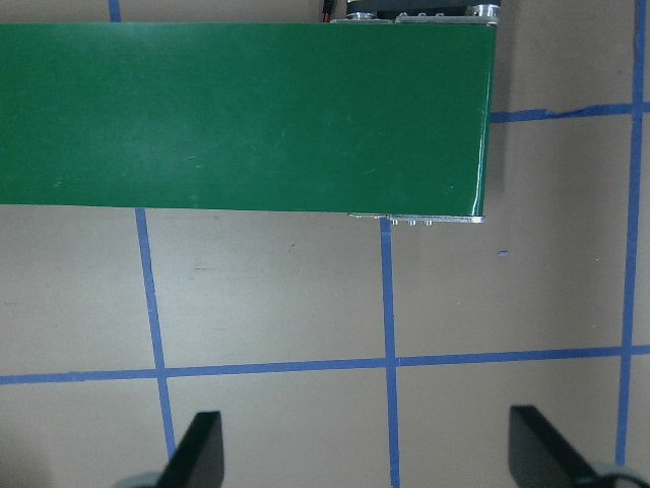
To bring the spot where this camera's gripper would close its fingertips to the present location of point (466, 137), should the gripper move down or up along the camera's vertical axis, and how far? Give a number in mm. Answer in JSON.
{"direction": "up", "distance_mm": 143}

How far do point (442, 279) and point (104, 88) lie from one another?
0.353 meters

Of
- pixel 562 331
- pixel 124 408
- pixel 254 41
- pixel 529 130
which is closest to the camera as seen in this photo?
pixel 254 41

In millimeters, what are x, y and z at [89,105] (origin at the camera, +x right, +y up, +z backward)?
(-200, 112, -387)

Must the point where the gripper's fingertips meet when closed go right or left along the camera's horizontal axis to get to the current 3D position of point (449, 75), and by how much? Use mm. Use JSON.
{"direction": "right", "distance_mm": 83}

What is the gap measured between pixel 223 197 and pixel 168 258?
12.9cm

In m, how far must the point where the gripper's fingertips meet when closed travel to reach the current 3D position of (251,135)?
0.281

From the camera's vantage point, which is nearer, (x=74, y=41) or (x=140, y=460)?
(x=74, y=41)

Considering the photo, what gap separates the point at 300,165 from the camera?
0.388 m

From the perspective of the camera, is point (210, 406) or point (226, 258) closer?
point (226, 258)

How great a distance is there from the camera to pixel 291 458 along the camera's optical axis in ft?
1.701

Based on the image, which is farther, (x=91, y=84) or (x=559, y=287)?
(x=559, y=287)

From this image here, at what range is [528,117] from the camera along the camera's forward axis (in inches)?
17.49

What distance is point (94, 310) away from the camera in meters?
0.495

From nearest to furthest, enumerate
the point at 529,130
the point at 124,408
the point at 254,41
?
the point at 254,41 → the point at 529,130 → the point at 124,408

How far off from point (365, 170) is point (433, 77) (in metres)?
0.090

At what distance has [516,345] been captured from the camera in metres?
0.486

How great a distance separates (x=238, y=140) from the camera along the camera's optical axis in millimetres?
388

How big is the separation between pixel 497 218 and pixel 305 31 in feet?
0.822

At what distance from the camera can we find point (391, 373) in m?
0.496

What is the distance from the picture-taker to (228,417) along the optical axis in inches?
20.18

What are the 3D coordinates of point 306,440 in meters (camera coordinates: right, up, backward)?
(-0.027, -0.219, -0.514)

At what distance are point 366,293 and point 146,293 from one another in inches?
8.99

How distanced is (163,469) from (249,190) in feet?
1.147

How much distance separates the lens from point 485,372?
1.615 feet

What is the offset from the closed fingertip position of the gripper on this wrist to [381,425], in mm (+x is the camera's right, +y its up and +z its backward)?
(43, -140, -348)

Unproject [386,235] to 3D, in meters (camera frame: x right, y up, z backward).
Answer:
(0.055, 0.006, -0.469)
